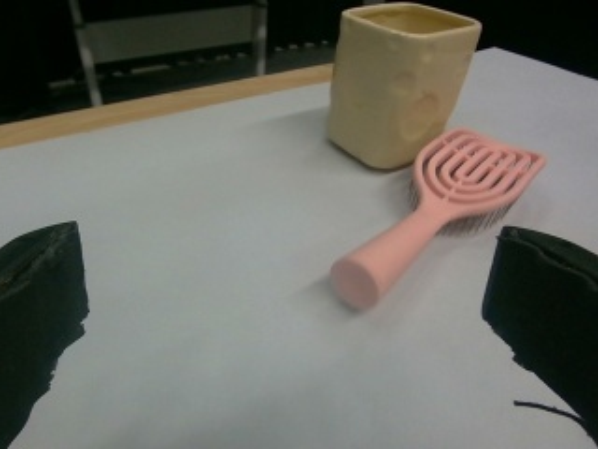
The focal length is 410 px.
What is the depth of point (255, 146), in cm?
37.4
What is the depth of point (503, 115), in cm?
43.1
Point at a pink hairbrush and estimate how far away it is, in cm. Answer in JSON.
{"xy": [475, 173], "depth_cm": 28.8}
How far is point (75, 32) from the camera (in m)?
1.469
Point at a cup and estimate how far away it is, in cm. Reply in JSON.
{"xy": [408, 42], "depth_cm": 27.3}
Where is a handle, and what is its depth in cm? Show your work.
Location: (367, 272)
Opposite edges: (376, 235), (400, 273)
Size in the image = √((400 - 376)² + (273 - 235)²) = 45 px
Real size ≈ 2.5 cm
Distance from the camera = focal length · real size / size in the image = 410 · 2.5 / 45 = 22.8 cm
